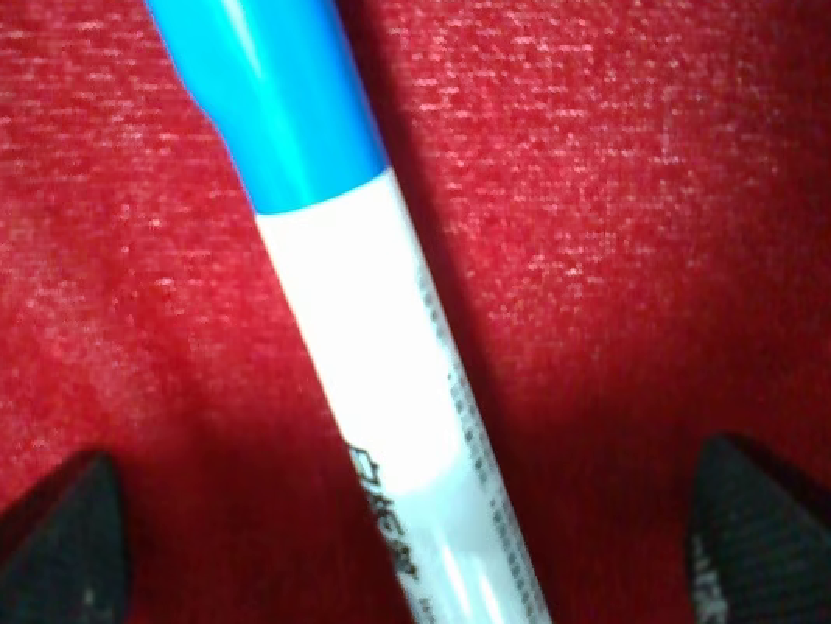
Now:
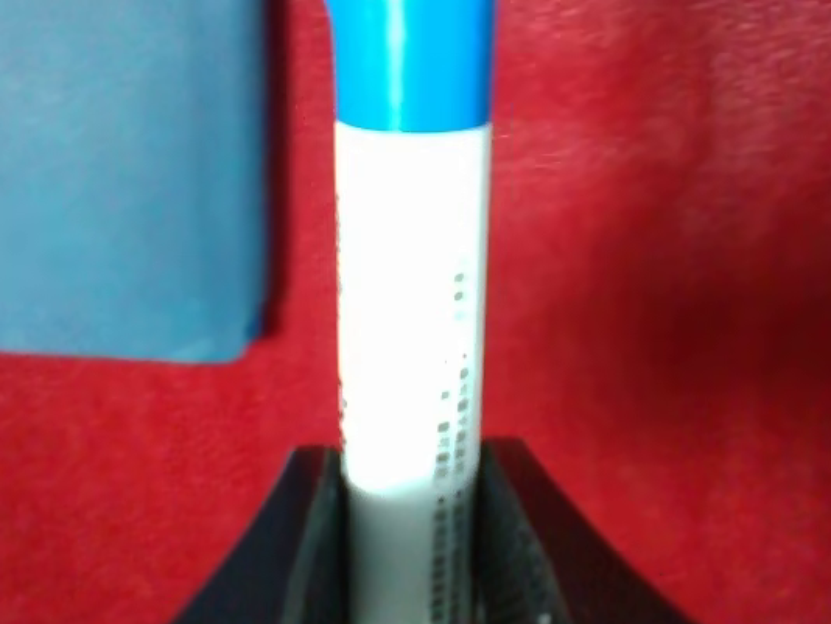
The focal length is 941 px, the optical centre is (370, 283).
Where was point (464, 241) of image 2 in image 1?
moved
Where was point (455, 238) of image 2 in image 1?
moved
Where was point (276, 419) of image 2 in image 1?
out of view
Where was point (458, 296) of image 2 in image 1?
moved
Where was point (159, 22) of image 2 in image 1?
out of view
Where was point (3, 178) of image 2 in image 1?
out of view
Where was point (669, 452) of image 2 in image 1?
out of view
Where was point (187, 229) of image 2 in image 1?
out of view
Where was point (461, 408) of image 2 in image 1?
moved
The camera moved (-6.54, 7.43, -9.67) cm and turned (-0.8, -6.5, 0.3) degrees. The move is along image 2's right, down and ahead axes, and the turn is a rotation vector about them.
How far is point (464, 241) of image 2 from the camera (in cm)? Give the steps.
In image 1: it moved, so can't triangulate
Depth ~ 8.9 cm
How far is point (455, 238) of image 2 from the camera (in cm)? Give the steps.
In image 1: it moved, so can't triangulate
Depth ~ 8.8 cm
